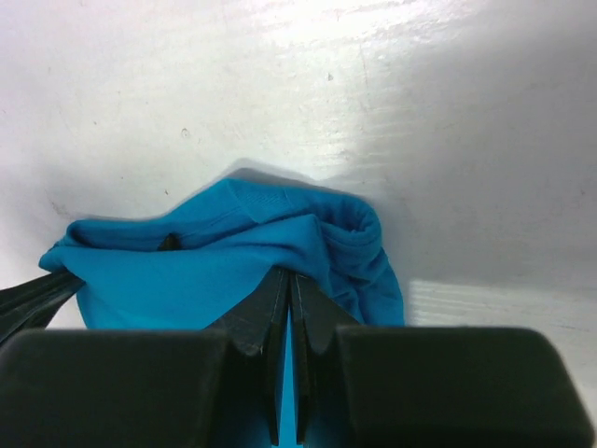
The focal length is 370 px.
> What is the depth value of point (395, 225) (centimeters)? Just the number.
12.5
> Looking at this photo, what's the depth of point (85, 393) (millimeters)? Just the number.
30
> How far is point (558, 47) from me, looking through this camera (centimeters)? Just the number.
7.9
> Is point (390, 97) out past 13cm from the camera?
No.
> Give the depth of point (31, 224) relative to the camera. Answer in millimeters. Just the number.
266
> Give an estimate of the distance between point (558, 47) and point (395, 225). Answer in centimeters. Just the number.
6.5
